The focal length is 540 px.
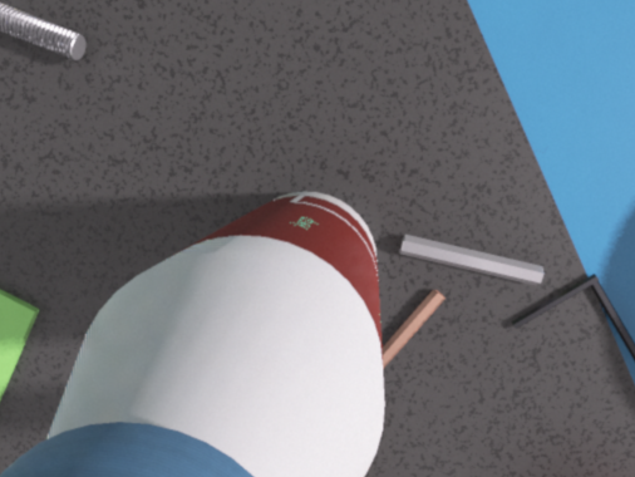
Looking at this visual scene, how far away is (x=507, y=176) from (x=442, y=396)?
0.260 feet

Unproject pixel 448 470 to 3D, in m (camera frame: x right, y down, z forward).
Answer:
(0.048, 0.084, 0.190)

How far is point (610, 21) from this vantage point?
0.161 m

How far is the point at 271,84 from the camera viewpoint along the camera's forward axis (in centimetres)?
17.3

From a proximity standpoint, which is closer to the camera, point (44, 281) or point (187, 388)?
point (187, 388)

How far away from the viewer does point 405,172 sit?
0.174 meters

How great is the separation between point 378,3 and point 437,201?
2.51 inches

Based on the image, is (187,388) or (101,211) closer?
(187,388)

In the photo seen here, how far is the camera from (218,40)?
0.173 metres

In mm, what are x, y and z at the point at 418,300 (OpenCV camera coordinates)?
(35, 21, 181)

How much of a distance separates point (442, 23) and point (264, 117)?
63 millimetres

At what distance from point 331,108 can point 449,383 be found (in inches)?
4.02

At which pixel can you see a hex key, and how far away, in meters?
(631, 349), 0.173 meters

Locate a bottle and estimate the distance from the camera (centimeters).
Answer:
(217, 374), 5.7 centimeters

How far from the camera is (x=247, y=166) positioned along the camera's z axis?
17.9 cm

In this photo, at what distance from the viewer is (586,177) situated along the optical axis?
16.9 centimetres

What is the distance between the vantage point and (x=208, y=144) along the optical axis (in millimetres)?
179

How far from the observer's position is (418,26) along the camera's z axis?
16.6 centimetres
